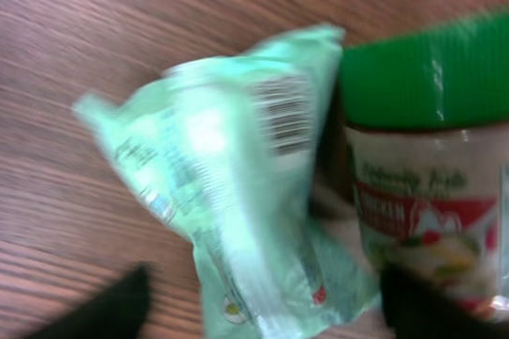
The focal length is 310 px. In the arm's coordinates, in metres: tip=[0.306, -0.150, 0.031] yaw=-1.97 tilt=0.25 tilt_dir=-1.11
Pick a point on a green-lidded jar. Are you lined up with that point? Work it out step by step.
Green-lidded jar: at (463, 174)
Spot straight below the gripper: (264, 265)
Gap right in the picture ≈ 0.050 m
Gap up in the picture ≈ 0.035 m
Picture right, in the arm's axes = (cos(yaw), sin(yaw)) = (cos(-1.97), sin(-1.97)) = (-0.389, -0.921)
Picture up, in the arm's axes = (-sin(yaw), cos(yaw)) = (0.921, -0.389)
Move = gap right × picture right + gap up × picture up = 0.050 × (-0.389, -0.921) + 0.035 × (0.921, -0.389) = (0.013, -0.060) m
Goal = tip + move = (0.306, -0.150) + (0.013, -0.060) = (0.319, -0.210) m
Distance to move = √(0.013² + (-0.060)²) = 0.061 m
Lined up (within 0.02 m)? 0.061 ≥ 0.02, so no
